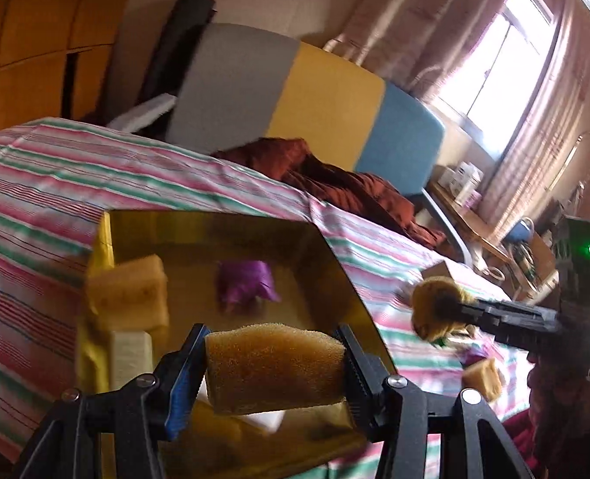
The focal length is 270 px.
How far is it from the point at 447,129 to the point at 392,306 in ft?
4.57

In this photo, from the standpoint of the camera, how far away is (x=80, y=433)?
0.04m

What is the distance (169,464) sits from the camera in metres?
0.14

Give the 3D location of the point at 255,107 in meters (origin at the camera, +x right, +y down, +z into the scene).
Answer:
(-0.140, -0.501, 0.923)

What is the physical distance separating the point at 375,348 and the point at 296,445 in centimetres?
13.0

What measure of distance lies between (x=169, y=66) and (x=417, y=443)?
122.2 cm

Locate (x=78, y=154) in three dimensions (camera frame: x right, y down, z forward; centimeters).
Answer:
(-40.4, -17.4, 36.9)

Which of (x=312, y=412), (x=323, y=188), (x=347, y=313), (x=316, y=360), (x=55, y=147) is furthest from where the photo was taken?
(x=323, y=188)

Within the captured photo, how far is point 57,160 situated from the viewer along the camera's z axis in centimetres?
33.2

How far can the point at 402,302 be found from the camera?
424 mm

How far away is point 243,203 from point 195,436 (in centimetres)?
35.4

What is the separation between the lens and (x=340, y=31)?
96.6 cm

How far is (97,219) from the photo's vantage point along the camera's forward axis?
0.29 metres

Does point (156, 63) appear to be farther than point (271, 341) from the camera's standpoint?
Yes

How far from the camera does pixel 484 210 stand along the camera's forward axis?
1480mm

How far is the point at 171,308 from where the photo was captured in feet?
0.81

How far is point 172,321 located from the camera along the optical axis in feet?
0.78

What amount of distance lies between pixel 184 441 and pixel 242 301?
6.46 inches

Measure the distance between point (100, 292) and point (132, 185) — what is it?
248 mm

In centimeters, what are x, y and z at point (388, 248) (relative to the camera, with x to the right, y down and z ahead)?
(19.8, 1.7, 54.6)

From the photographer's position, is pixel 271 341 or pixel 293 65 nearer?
pixel 271 341

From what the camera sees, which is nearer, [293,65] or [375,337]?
[375,337]

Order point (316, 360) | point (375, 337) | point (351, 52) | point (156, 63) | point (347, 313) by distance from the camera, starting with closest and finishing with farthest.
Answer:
point (316, 360) → point (375, 337) → point (347, 313) → point (156, 63) → point (351, 52)
